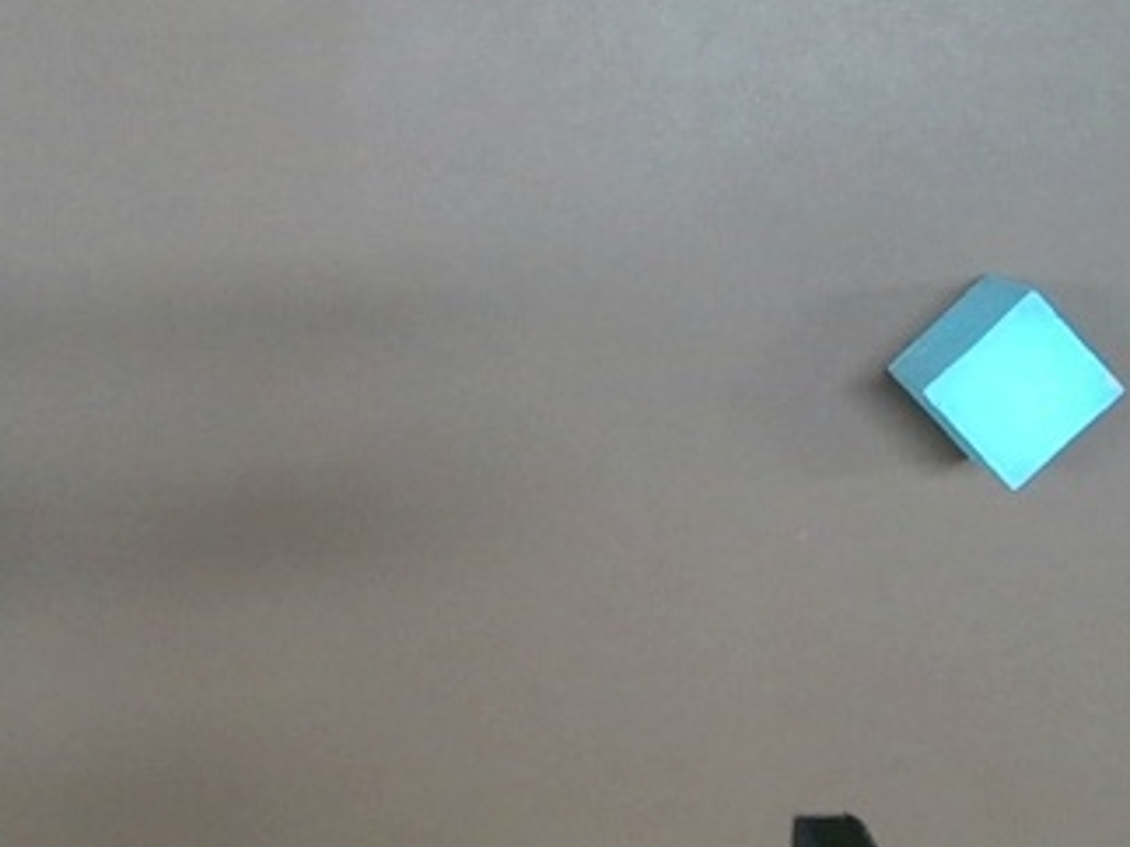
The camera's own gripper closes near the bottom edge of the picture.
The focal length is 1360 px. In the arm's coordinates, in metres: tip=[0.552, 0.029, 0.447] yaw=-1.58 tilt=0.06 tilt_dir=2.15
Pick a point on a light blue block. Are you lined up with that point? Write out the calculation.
Light blue block: pixel (1005, 372)
Where the gripper would land: (505, 326)
Offset right in the picture ≈ 0.203 m
Offset up in the picture ≈ -0.013 m
Picture right, in the arm's axes = (cos(yaw), sin(yaw)) = (cos(-1.58), sin(-1.58)) = (-0.009, -1.000)
Picture up, in the arm's axes = (-sin(yaw), cos(yaw)) = (1.000, -0.009)
Move = offset right × picture right + offset up × picture up = 0.203 × (-0.009, -1.000) + (-0.013) × (1.000, -0.009) = (-0.015, -0.203) m
Goal = tip + move = (0.552, 0.029) + (-0.015, -0.203) = (0.537, -0.174) m
Distance to move = √((-0.015)² + (-0.203)²) = 0.204 m
Lined up (within 0.02 m)? 0.204 ≥ 0.02, so no
